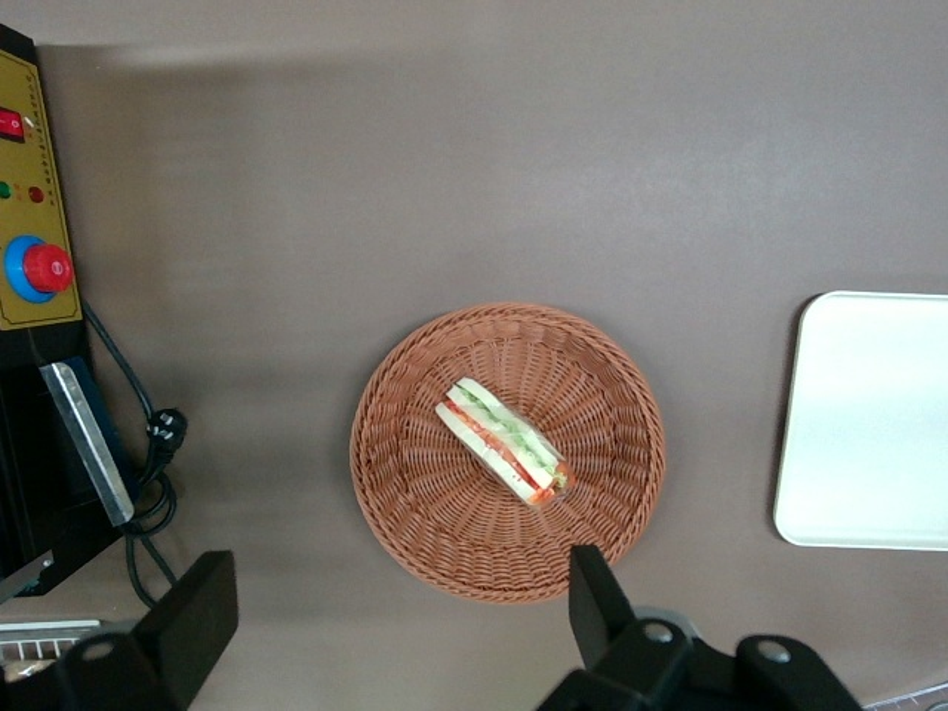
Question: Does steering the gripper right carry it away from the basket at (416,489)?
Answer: Yes.

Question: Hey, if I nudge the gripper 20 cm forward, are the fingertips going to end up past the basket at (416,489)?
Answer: No.

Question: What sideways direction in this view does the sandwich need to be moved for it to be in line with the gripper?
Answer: Left.

